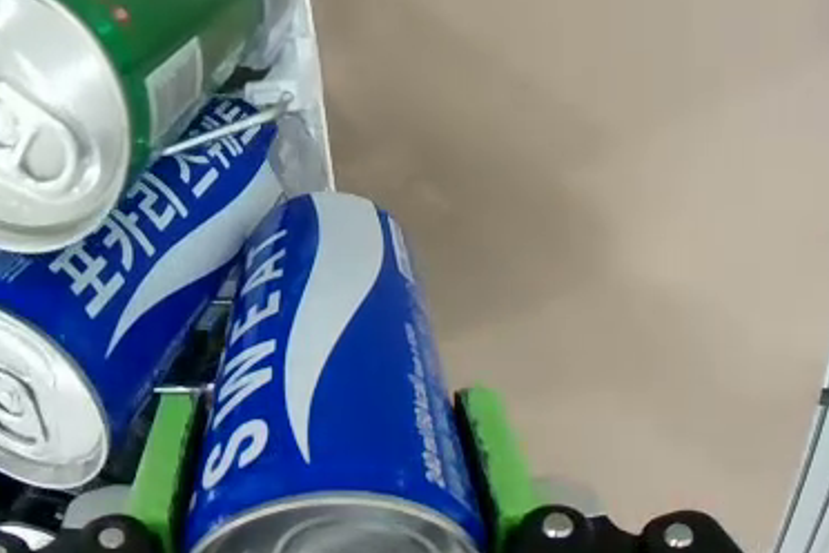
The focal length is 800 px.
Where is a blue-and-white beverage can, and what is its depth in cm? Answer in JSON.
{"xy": [322, 420], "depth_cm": 11.9}
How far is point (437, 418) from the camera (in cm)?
13.1
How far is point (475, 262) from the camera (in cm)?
29.5
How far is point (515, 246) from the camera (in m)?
0.290
